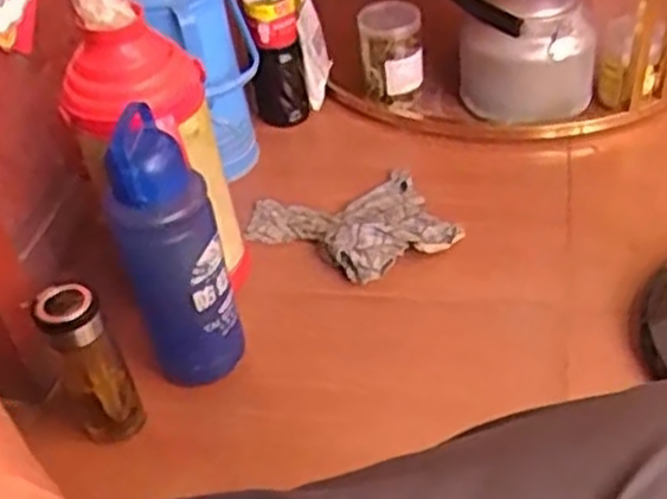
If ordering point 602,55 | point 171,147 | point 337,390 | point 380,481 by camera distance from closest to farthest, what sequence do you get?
point 380,481
point 171,147
point 337,390
point 602,55

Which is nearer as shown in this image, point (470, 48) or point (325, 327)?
point (325, 327)

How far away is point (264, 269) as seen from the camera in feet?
3.654

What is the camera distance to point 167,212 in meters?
0.826

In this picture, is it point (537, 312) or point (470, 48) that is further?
point (470, 48)

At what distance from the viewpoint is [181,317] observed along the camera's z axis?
2.966 ft

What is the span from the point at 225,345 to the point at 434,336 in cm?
24.9

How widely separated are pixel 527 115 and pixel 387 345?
0.467 meters

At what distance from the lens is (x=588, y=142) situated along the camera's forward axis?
47.57 inches

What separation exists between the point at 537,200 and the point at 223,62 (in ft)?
1.499

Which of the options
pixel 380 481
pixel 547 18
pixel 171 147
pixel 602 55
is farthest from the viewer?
pixel 602 55

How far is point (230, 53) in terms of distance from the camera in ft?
3.741

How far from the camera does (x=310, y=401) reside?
992 millimetres

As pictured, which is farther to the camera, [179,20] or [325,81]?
[325,81]

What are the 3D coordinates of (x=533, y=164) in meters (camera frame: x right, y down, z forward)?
(0.286, -0.122, 1.203)

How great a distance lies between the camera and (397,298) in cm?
105.2

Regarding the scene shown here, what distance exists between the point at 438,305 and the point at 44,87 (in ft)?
1.770

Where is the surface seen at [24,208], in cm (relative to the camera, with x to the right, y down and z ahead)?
(-37.0, -4.9, 106.6)

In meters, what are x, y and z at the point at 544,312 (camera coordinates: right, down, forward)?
(0.257, 0.076, 1.016)

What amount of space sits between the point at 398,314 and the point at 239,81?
1.266ft

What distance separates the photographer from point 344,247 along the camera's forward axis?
3.511 feet

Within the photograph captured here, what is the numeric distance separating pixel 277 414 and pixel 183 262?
9.10 inches

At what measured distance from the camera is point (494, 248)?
3.621ft
